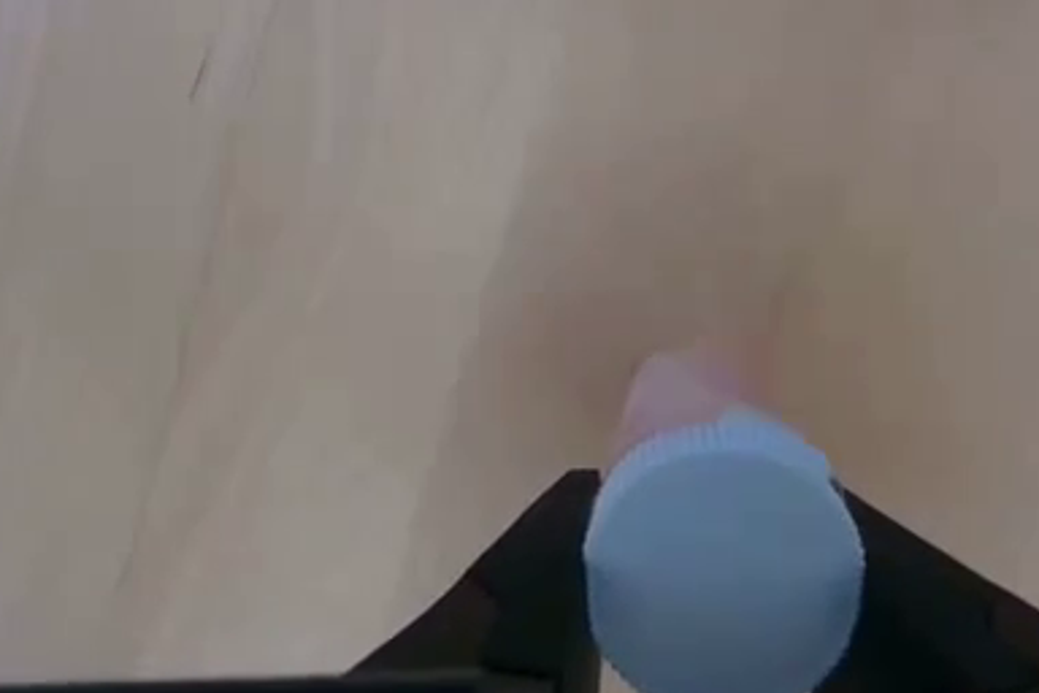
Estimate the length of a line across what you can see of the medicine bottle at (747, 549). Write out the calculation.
Actual size: about 2.5 cm
Opposite edges: (594, 501), (862, 586)
Size in the image = sqrt((862 - 594)^2 + (586 - 501)^2) = 281 px
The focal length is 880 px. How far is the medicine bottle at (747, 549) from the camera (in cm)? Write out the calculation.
Depth = focal length * actual size / size in the image = 880 * 2.5 / 281 = 7.8 cm
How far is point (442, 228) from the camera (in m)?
0.149
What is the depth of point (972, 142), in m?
0.146
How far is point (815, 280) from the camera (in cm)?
15.0
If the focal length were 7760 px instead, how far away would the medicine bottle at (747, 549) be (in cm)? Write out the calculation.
Depth = focal length * actual size / size in the image = 7760 * 2.5 / 281 = 69.0 cm
